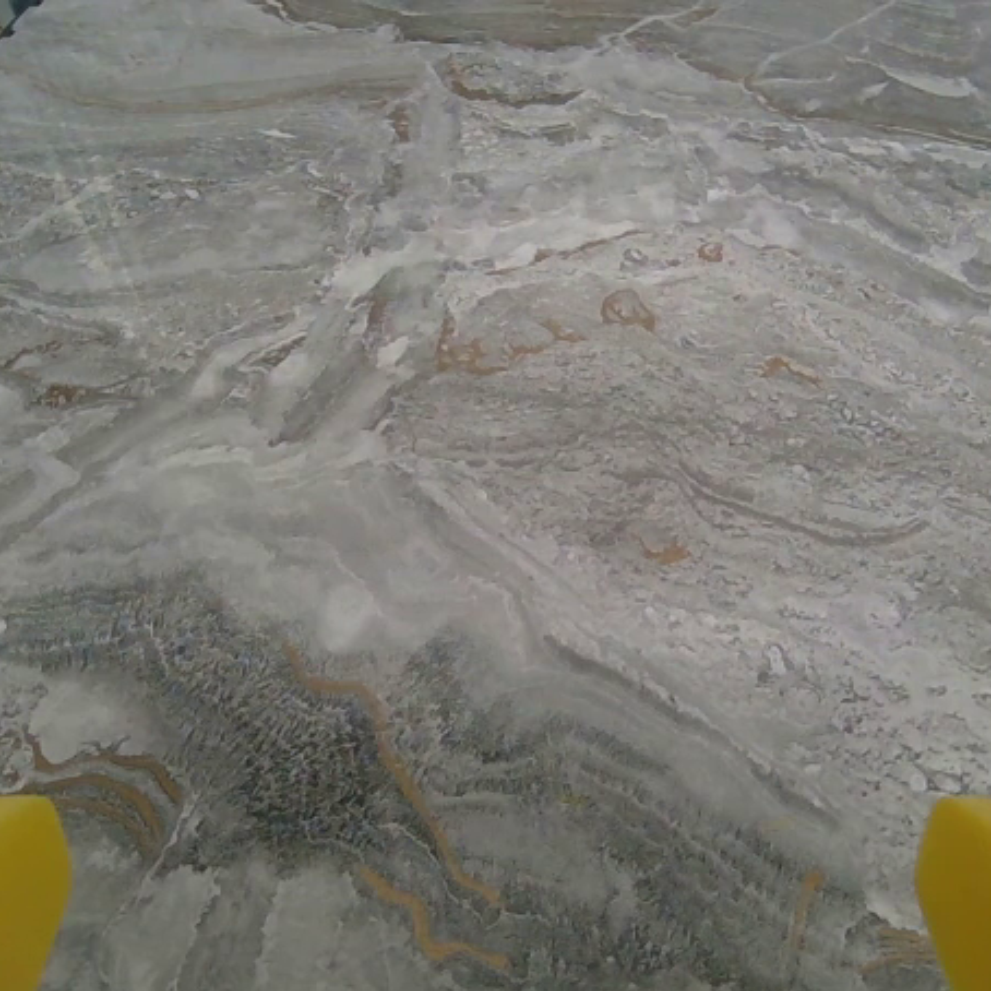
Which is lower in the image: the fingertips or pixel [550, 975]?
Pixel [550, 975] is lower in the image.
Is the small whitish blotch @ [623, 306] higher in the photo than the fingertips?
Yes.
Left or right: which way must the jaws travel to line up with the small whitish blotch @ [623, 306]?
Right, that's it.
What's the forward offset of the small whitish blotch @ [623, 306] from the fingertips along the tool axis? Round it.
Still 16 centimeters.
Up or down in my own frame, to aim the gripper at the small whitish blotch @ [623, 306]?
Move up.
